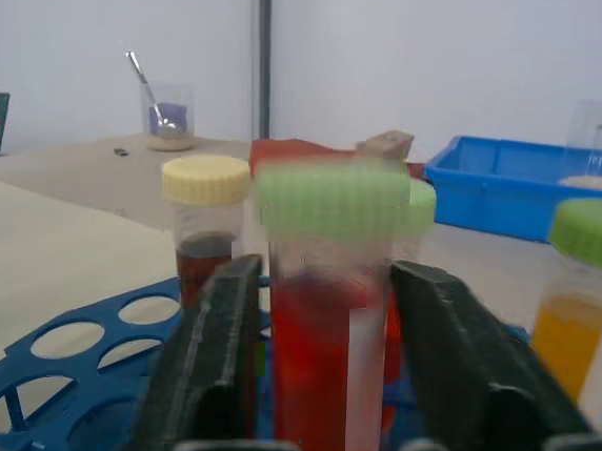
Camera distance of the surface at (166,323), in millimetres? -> 186mm
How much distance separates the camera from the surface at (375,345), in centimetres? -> 9.3cm
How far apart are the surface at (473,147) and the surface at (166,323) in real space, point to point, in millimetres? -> 520mm
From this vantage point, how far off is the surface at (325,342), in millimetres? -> 89mm
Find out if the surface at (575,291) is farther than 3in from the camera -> yes
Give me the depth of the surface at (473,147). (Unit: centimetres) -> 58.1cm
